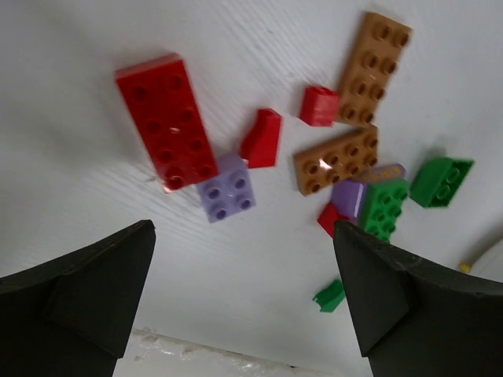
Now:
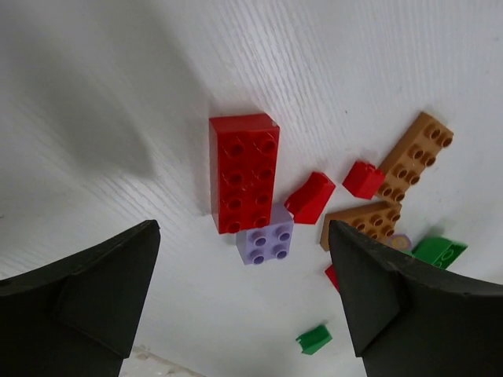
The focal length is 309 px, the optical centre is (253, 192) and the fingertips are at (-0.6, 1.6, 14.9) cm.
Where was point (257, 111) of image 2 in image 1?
[165, 52]
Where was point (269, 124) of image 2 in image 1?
[171, 58]
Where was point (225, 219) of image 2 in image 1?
[163, 176]
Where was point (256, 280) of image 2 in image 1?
[232, 238]
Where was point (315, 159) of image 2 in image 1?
[255, 94]
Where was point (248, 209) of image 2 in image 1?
[184, 159]
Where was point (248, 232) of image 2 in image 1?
[198, 186]
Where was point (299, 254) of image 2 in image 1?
[271, 202]
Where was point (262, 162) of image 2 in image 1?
[176, 102]
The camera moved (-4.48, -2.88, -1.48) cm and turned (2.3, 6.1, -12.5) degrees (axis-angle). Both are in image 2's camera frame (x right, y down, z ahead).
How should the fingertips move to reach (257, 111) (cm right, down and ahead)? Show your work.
Same point in image 1: (165, 52)
Lens distortion: small
Corrected for the turn = (165, 52) rotated by (-2.3, -6.1, 12.5) degrees = (163, 43)
Parallax in x = 163 − 257 = -94 px
Pixels from centre = 163 − 253 = -90 px
Depth = (focal length × move right − pixels from centre × move ahead) / parallax = (309 × (-4.48) − (-90) × (-1.48)) / (-94) = (-1384.32 − 133.2) / (-94) = -1517.52 / (-94) = 16.1 cm
Right of the camera = (x − centre x) × depth / focal length = (257 − 253) × 16.1 / 309 = 0.2 cm
Down from the camera = (y − centre y) × depth / focal length = (111 − 192) × 16.1 / 309 = -4.2 cm
From the fingertips = (right, down, depth) − fingertips = (0.2, -4.2, 16.1) − (-0.6, 1.6, 14.9) = (0.8, -5.8, 1.2) cm
Between the fingers? no
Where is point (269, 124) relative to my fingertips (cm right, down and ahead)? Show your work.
Same point in image 1: (171, 58)
Lens distortion: small
Corrected for the turn = (171, 58) rotated by (-2.3, -6.1, 12.5) degrees = (167, 51)
Parallax in x = 167 − 269 = -102 px
Pixels from centre = 167 − 253 = -86 px
Depth = (focal length × move right − pixels from centre × move ahead) / parallax = (309 × (-4.48) − (-86) × (-1.48)) / (-102) = (-1384.32 − 127.28) / (-102) = -1511.6 / (-102) = 14.8 cm
Right of the camera = (x − centre x) × depth / focal length = (269 − 253) × 14.8 / 309 = 0.8 cm
Down from the camera = (y − centre y) × depth / focal length = (124 − 192) × 14.8 / 309 = -3.3 cm
From the fingertips = (right, down, depth) − fingertips = (0.8, -3.3, 14.8) − (-0.6, 1.6, 14.9) = (1.4, -4.9, -0.1) cm
Between the fingers? no
